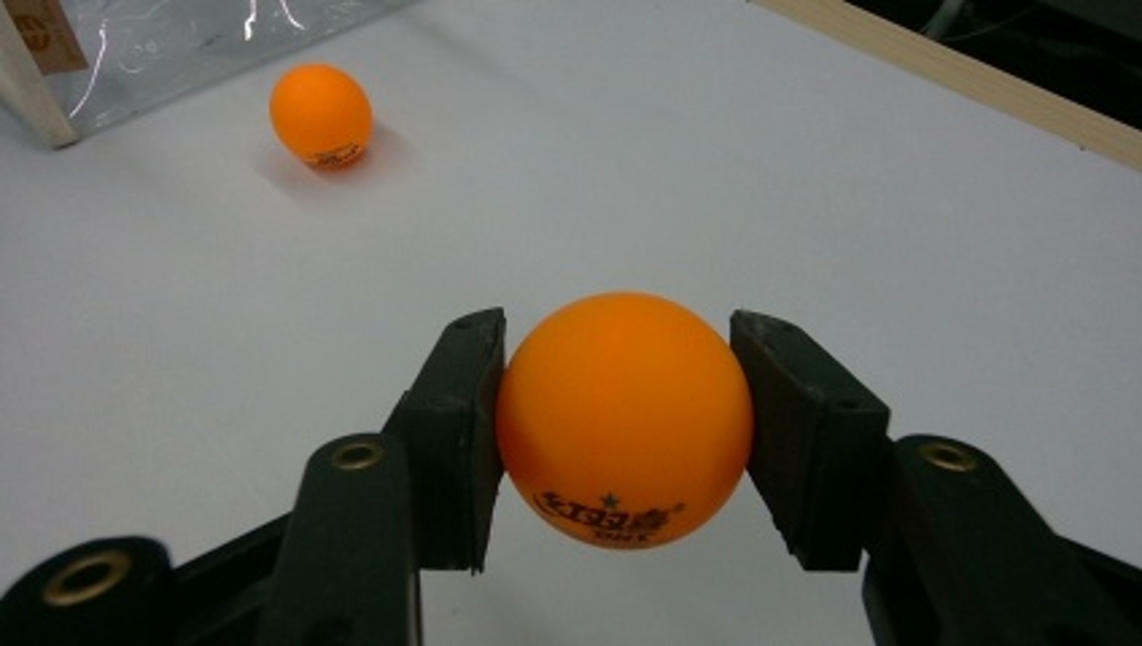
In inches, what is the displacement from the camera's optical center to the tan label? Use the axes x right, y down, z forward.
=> (-8.3, -4.8, 9.4)
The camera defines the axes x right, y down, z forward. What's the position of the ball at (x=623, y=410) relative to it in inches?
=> (0.3, 0.4, 2.9)
